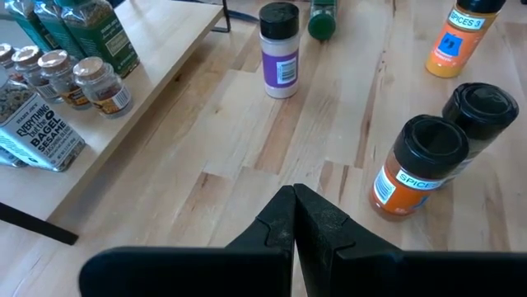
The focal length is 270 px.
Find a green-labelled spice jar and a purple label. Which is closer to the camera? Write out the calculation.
Green-labelled spice jar: at (90, 19), depth ≈ 29.3 cm
Purple label: at (281, 66), depth ≈ 32.7 cm
Comparison: 29.3 < 32.7
Closer: green-labelled spice jar
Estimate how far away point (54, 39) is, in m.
0.332
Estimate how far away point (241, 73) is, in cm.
41.3
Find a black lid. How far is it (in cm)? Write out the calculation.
Location: (278, 12)
Edges: (260, 21), (298, 21)
Size in the image = 298 - 260 = 38 px
Actual size ≈ 4.2 cm
Distance = focal length × actual size / size in the image = 270 × 4.2 / 38 = 29.8 cm
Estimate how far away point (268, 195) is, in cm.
28.9
